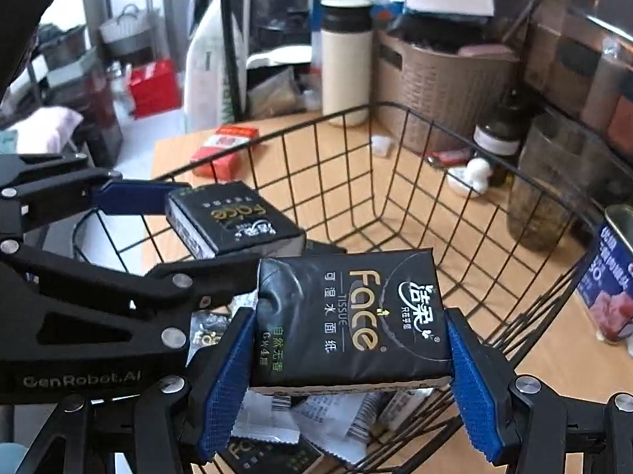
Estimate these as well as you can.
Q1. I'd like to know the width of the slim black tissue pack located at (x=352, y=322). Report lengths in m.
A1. 0.060 m.

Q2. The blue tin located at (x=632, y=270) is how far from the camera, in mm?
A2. 219 mm.

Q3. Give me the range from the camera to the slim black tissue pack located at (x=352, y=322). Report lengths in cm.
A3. 10.8 cm.

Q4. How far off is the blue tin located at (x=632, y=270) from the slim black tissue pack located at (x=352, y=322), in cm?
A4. 25.5 cm.

